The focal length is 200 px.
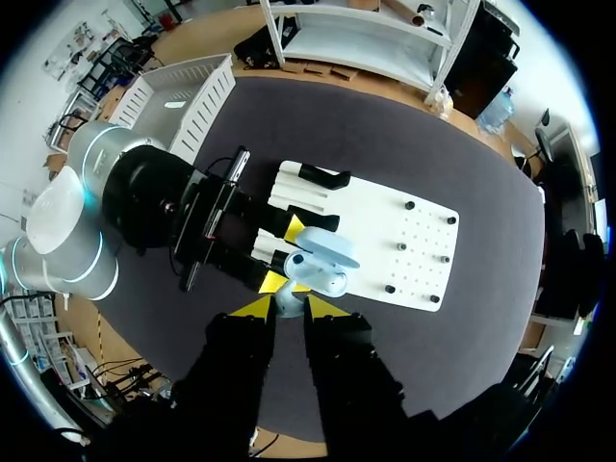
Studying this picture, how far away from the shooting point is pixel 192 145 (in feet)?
1.00

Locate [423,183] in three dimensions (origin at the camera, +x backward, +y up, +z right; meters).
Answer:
(-0.271, 0.065, 0.200)

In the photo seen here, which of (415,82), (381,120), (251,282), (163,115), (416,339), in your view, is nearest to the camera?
(251,282)

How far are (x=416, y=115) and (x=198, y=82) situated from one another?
1.570 feet

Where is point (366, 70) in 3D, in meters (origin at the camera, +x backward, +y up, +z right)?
(-1.140, 1.156, 0.528)

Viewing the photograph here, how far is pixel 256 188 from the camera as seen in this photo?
0.995 feet

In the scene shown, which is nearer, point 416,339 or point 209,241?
point 209,241

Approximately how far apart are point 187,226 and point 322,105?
0.983 feet

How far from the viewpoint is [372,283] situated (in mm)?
256

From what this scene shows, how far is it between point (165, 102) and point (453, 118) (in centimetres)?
167.0

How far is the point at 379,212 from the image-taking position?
0.27 m

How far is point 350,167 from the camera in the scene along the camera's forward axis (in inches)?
11.38

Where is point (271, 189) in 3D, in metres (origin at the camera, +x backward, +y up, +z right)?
(-0.300, 0.053, -0.036)

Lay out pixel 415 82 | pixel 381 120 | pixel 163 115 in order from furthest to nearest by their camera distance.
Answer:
pixel 415 82 > pixel 163 115 > pixel 381 120

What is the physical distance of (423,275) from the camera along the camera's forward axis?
0.806ft

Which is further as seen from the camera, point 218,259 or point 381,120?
point 381,120

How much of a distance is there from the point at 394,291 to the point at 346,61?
56.33 inches

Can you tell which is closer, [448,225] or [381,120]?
[448,225]

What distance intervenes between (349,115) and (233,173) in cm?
24.8

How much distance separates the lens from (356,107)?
12.00 inches

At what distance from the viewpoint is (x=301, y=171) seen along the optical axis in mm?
265

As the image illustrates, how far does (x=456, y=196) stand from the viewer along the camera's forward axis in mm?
259

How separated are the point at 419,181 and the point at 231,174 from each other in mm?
272
